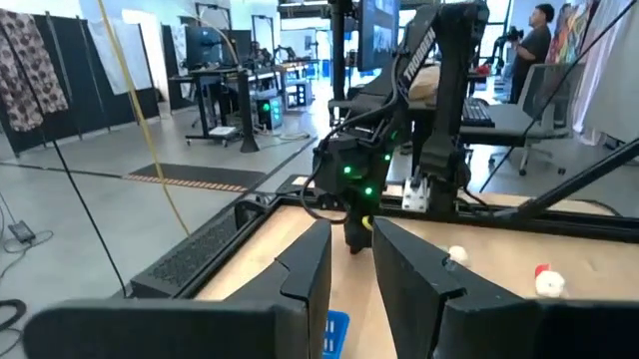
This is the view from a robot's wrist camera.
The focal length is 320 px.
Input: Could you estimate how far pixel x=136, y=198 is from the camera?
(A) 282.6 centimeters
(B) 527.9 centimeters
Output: A
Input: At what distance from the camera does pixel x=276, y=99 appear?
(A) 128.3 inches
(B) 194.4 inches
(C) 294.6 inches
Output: B
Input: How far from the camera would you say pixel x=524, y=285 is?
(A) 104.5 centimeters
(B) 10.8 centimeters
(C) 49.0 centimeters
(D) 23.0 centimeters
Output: C
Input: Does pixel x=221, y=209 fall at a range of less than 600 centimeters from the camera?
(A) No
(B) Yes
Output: B
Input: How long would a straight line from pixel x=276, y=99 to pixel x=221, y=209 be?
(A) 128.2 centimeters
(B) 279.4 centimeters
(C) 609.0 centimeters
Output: B
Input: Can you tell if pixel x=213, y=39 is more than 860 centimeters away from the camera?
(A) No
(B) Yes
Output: A
